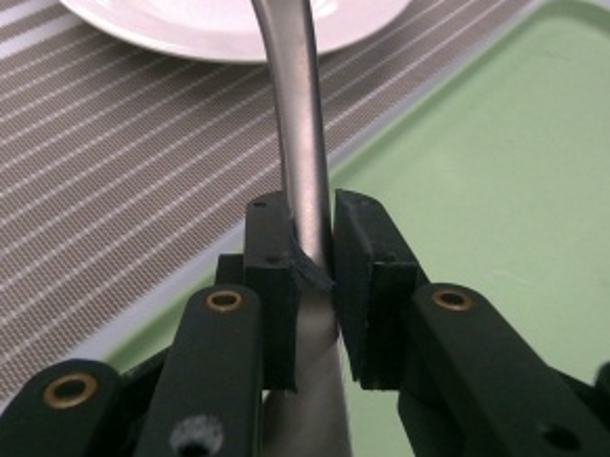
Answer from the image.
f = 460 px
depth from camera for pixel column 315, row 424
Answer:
Looks like 9 centimeters.
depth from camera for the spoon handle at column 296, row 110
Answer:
Looks like 10 centimeters.
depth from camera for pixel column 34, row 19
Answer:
Looks like 24 centimeters.
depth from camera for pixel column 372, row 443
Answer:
Looks like 16 centimeters.
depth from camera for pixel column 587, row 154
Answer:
Looks like 25 centimeters.
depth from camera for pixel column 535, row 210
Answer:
Looks like 22 centimeters.
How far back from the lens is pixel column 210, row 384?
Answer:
About 5 centimeters from the camera.
